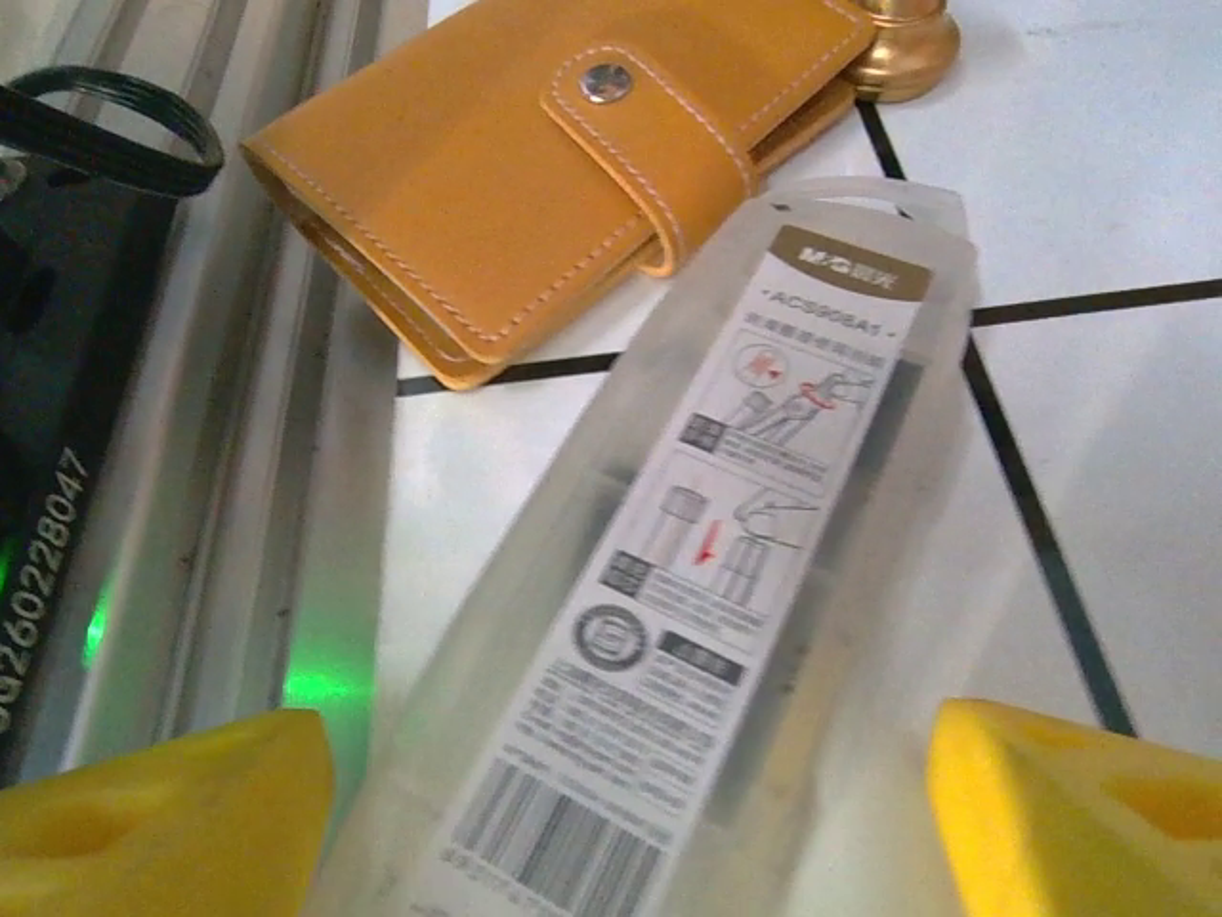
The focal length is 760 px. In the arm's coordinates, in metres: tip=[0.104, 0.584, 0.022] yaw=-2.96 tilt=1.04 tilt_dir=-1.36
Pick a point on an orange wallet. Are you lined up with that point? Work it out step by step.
Orange wallet: pixel (545, 148)
Going straight down, the gripper lands at: (627, 745)
Error right in the image ~ -0.011 m
Error up in the image ~ 0.100 m
Image right, in the arm's axes = (cos(yaw), sin(yaw)) = (cos(-2.96), sin(-2.96)) = (-0.984, -0.181)
Image up, in the arm's axes = (-sin(yaw), cos(yaw)) = (0.181, -0.984)
Move = error right * image right + error up * image up = -0.011 * (-0.984, -0.181) + 0.100 * (0.181, -0.984) = (0.029, -0.096) m
Target = tip + move = (0.104, 0.584) + (0.029, -0.096) = (0.133, 0.488) m
Length of the move = sqrt(0.029**2 + (-0.096)**2) = 0.100 m
Lined up (within 0.02 m)? 0.100 >= 0.02, so no
